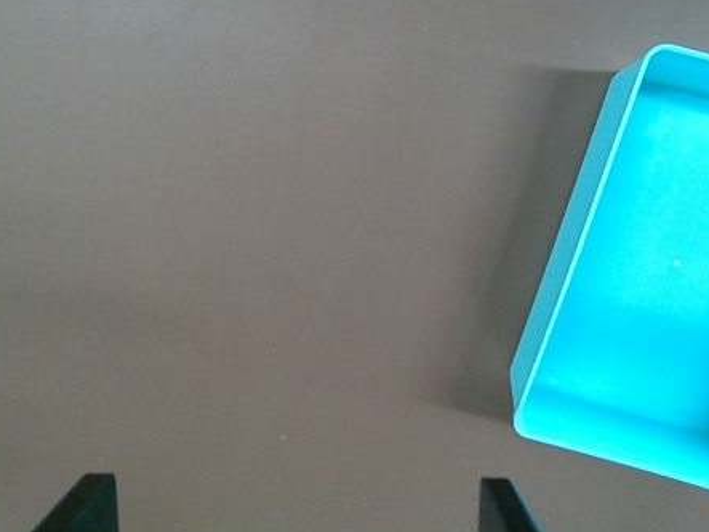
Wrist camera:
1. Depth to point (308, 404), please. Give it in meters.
About 0.639 m.
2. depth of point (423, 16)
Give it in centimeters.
54.6 cm.
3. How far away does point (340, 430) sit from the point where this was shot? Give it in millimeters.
That's 642 mm.
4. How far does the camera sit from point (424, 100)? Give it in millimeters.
Looks like 562 mm.
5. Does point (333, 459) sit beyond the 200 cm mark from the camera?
no
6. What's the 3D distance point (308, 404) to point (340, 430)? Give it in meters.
They're about 0.043 m apart.
